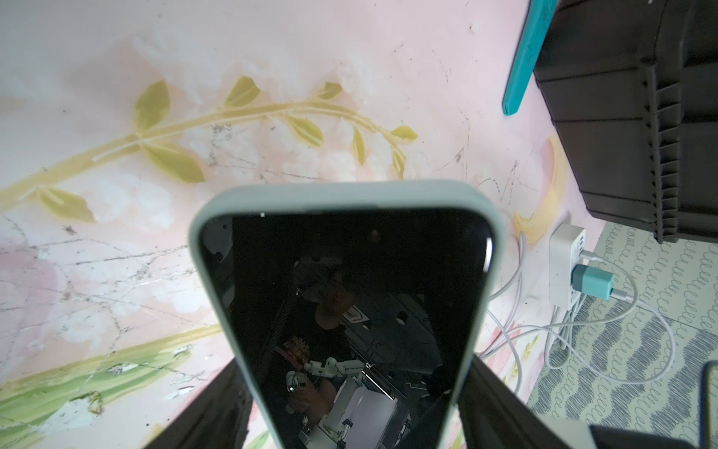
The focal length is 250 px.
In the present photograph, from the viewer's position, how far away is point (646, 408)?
0.49 metres

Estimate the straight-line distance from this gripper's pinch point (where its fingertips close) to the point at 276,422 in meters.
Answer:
0.04

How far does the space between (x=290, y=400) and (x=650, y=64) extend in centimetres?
34.4

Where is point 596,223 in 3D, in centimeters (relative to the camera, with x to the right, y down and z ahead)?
(51.7, 1.0, 53.5)

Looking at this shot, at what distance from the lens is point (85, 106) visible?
117 millimetres

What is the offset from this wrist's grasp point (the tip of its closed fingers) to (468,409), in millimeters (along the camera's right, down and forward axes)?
(38, 9, -12)

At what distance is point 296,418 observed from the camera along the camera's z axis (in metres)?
0.10

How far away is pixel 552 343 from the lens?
565 mm

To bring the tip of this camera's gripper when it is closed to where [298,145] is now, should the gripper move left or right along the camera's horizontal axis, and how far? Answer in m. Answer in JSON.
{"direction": "left", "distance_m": 0.038}

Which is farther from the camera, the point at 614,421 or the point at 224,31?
the point at 614,421

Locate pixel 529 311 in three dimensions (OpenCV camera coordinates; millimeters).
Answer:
(316, 157, 452)

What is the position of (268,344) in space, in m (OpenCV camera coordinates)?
(-0.028, 0.038, 0.081)

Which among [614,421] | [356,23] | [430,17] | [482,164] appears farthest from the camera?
[614,421]

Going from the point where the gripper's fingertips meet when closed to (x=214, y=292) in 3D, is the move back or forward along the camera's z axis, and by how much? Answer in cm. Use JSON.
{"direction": "back", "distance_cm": 2.5}

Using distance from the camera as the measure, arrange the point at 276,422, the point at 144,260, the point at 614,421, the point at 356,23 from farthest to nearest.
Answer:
the point at 614,421, the point at 356,23, the point at 144,260, the point at 276,422

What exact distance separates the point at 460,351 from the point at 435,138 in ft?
0.64

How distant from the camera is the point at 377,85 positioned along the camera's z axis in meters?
0.19

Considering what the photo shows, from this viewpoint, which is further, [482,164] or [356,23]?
[482,164]

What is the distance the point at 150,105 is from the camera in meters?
0.13

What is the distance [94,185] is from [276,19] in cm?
12.8

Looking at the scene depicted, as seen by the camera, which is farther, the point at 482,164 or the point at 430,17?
the point at 482,164

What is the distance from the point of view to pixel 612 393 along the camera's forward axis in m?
0.53

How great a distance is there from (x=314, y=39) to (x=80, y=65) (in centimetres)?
11.8

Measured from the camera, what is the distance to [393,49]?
0.19 m

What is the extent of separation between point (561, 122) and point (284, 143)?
36.7 centimetres

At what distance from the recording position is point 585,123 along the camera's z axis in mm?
308
